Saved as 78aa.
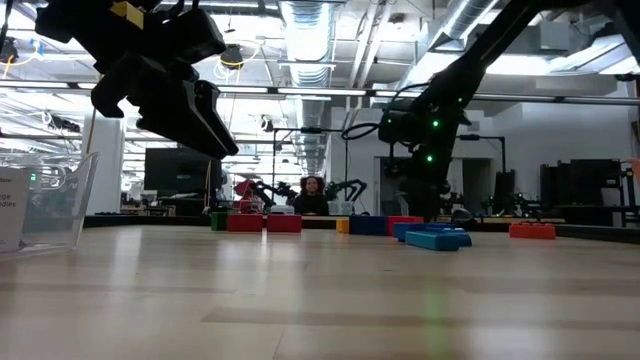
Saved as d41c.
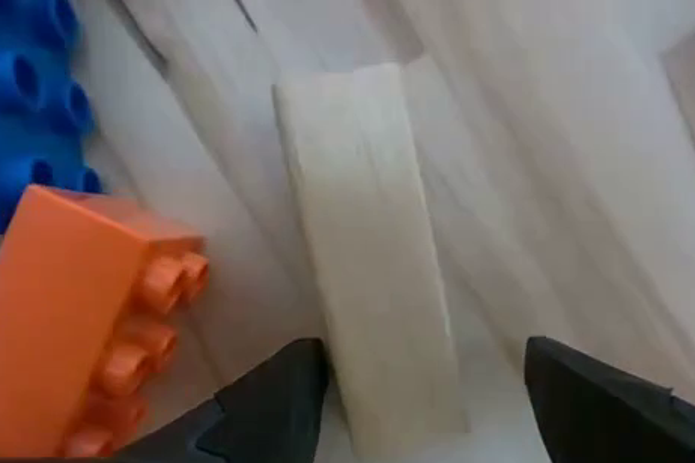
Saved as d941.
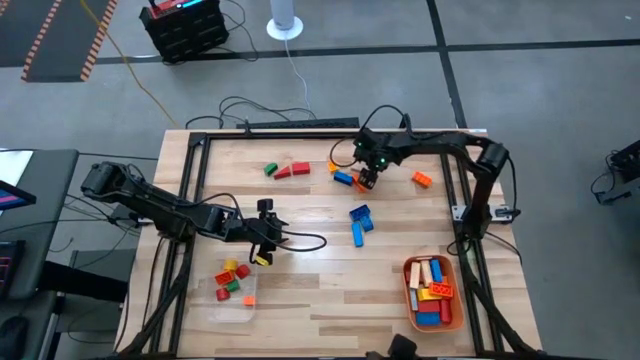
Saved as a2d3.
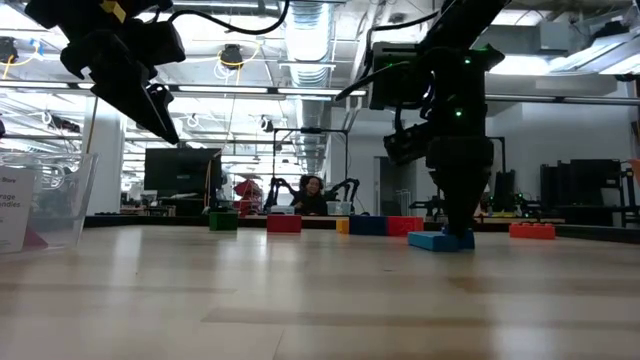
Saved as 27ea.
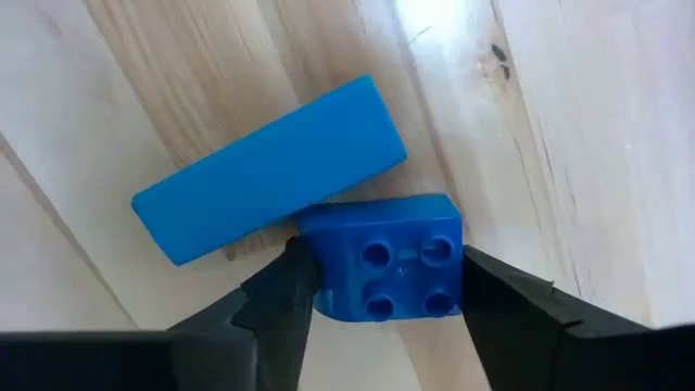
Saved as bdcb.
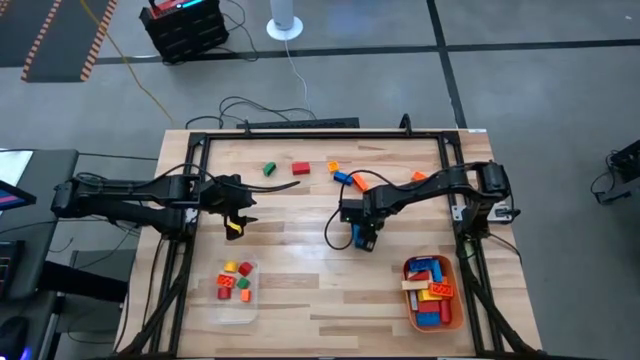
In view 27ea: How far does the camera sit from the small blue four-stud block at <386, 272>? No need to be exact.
9 cm
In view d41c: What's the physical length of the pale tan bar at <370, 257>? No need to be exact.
8 cm
